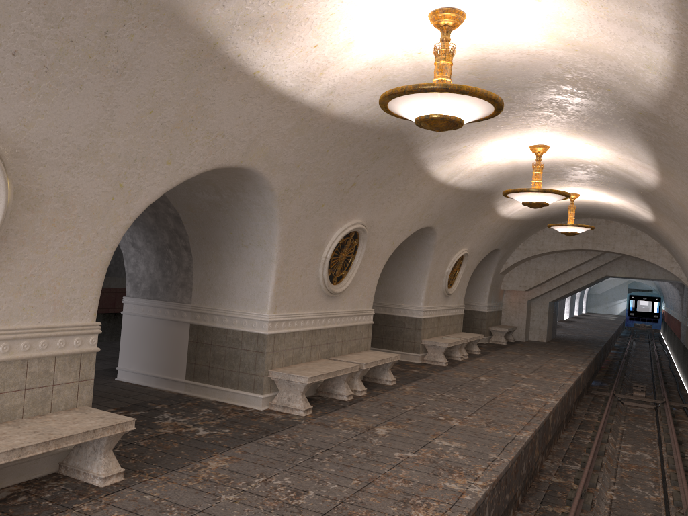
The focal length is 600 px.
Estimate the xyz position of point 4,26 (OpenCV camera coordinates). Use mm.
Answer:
(-2036, -1388, 3572)

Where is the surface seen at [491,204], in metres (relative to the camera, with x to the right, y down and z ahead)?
(3.17, -1.15, 12.82)

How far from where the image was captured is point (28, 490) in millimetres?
4533

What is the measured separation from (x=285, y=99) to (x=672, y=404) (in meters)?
14.5

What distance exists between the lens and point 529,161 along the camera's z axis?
10.2 m

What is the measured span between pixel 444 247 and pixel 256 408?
21.8ft

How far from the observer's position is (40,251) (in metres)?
4.66

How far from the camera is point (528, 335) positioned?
20.5 meters

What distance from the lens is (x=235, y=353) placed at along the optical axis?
7.88 metres

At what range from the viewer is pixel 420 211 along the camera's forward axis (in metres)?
10.6

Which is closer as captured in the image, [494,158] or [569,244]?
[494,158]

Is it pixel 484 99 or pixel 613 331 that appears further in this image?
pixel 613 331

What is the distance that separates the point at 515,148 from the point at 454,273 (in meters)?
5.57

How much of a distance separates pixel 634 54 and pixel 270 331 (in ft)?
16.8

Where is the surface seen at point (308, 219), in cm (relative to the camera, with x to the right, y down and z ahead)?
(-46, -51, 781)

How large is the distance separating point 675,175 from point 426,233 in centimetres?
532

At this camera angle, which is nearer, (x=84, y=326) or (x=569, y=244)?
(x=84, y=326)

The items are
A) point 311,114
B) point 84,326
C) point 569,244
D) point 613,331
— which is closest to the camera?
point 84,326

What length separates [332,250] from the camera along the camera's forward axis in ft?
28.2

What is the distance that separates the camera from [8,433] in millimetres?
4280

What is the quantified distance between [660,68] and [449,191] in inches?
243

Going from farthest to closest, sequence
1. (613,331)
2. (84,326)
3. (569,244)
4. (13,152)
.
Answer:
(613,331), (569,244), (84,326), (13,152)

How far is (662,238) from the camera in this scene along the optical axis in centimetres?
1507
